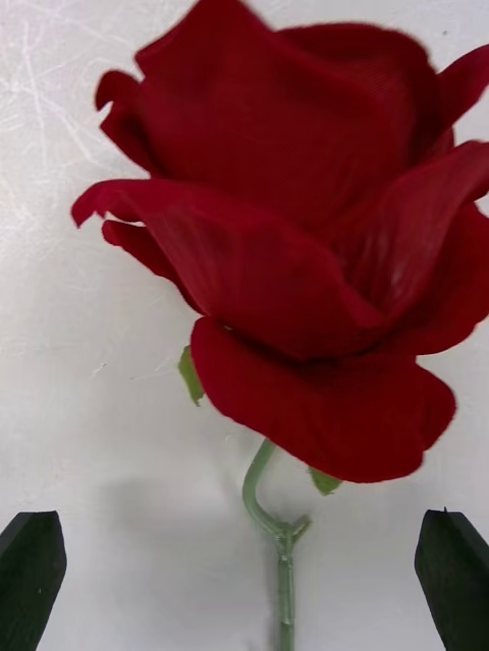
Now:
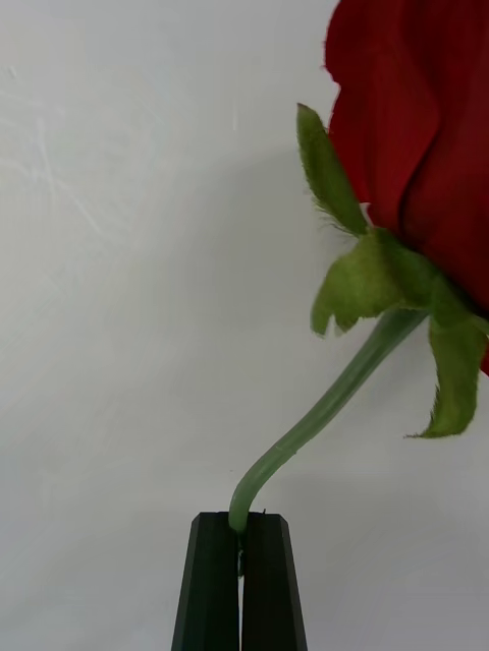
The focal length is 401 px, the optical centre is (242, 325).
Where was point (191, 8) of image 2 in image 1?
out of view
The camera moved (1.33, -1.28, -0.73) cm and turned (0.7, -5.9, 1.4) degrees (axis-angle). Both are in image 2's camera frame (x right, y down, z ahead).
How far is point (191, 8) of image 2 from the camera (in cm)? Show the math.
In image 1: out of view, so can't triangulate
Estimated depth ≈ 11.1 cm
